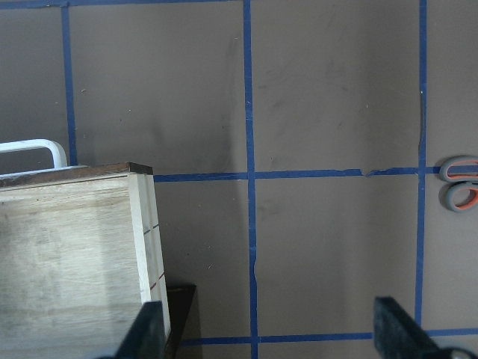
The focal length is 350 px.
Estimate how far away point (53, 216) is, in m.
0.37
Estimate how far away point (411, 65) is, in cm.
47.0
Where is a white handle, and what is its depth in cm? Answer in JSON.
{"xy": [57, 151], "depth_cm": 33.4}
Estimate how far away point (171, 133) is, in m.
0.47
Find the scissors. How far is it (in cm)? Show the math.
Pixel: (467, 182)
Edges: (458, 156), (458, 212)
Apparent span = 212 - 156 = 56 px
Actual span: about 7.8 cm
Depth = focal length * actual span / apparent span = 350 * 7.8 / 56 = 48.8 cm
